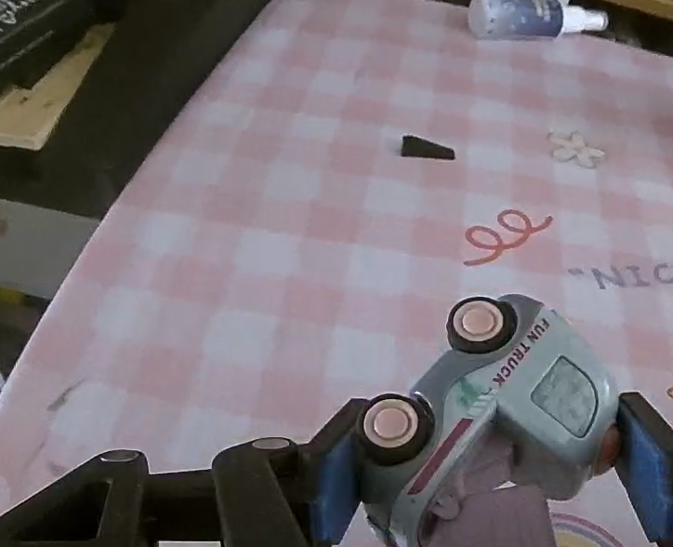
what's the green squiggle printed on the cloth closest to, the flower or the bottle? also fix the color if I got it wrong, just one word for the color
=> Red
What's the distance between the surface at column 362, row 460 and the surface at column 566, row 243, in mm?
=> 257 millimetres
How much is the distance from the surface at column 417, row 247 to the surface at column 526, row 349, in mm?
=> 212 millimetres
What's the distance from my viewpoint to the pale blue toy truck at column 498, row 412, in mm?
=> 123 millimetres
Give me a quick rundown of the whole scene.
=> A black gripper with blue pads is holding a small toy vehicle over a table covered in a checked cloth with printed doodles and lettering. A small dark wedge-shaped piece sits on the cloth, and a clear bottle with a white top lies on its side at the far edge. Off to the left, past the table edge, it's dark with some wood visible.
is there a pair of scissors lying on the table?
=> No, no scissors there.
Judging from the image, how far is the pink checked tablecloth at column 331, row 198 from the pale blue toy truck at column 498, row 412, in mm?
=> 248 millimetres
